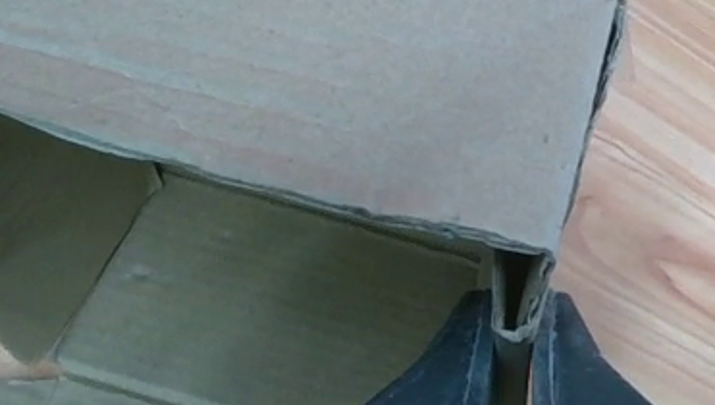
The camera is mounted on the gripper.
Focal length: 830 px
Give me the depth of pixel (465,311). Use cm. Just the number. 13.1
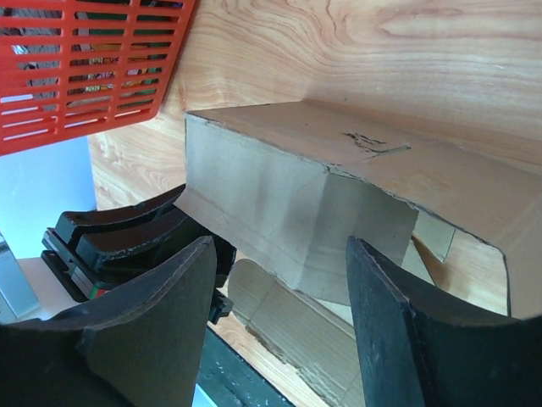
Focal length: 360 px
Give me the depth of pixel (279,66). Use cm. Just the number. 28.1
